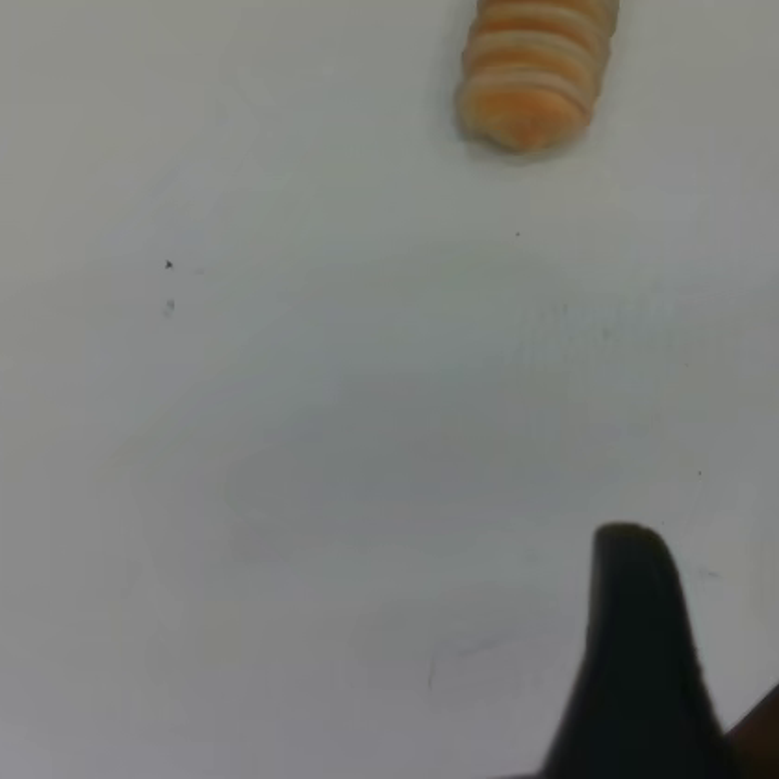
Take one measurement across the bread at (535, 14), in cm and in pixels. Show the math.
True size ≈ 6.2 cm
Edge pixels: (481, 0), (610, 34)
Size in the image = √((610 - 481)² + (34 - 0)²) = 133 px
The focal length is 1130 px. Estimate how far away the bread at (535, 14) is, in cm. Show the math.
Depth = focal length · true size / size in the image = 1130 · 6.2 / 133 = 52.7 cm
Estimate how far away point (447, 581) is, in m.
0.437
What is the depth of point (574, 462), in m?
0.457
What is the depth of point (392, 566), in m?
0.440
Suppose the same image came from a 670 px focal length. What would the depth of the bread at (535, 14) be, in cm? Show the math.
Depth = focal length · true size / size in the image = 670 · 6.2 / 133 = 31.2 cm
